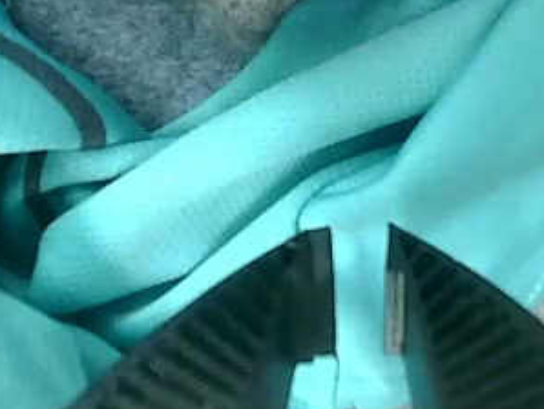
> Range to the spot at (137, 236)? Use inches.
5.5 in.
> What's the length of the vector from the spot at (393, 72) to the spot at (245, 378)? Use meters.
0.052 m.
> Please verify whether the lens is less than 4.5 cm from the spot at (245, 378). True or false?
False.
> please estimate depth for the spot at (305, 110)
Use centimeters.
12.9 cm.
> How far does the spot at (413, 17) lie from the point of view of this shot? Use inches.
5.2 in.
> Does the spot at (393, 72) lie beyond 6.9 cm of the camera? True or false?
True.
